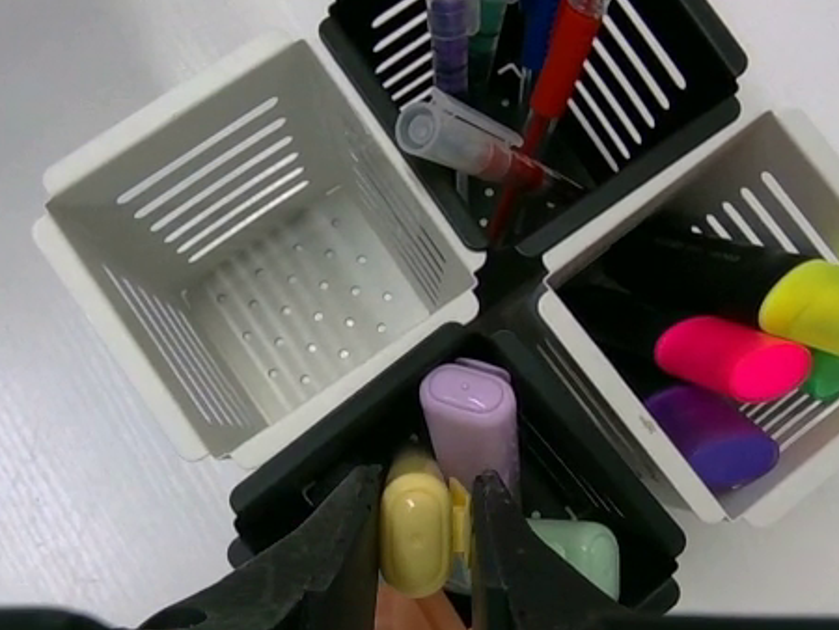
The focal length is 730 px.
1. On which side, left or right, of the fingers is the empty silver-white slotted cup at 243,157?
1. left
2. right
1.
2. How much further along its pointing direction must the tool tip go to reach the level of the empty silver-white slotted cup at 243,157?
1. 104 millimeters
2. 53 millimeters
1.
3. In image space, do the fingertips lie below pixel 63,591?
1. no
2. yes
1.
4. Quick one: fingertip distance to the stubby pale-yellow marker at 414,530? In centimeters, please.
1.1 centimeters
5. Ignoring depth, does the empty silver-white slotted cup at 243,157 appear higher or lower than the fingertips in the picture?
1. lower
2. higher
2.
